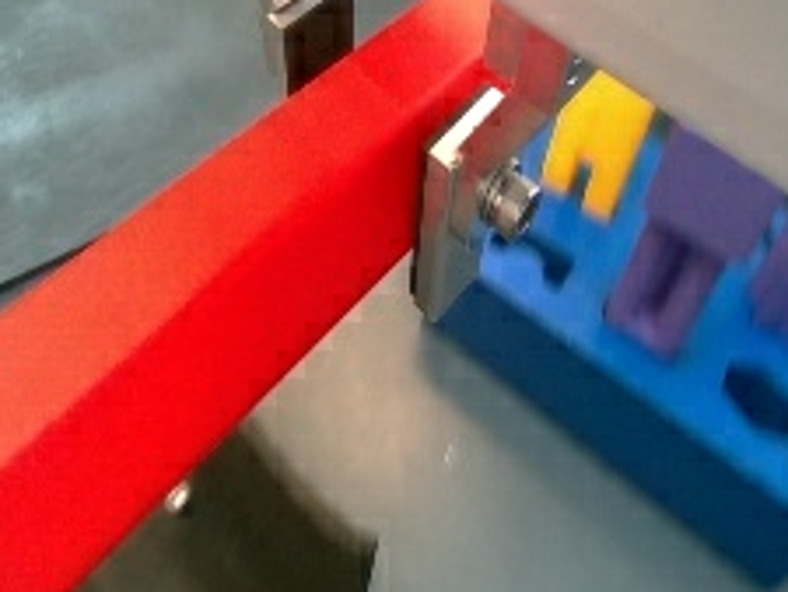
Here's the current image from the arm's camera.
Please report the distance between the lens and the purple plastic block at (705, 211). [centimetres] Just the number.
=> 26.1
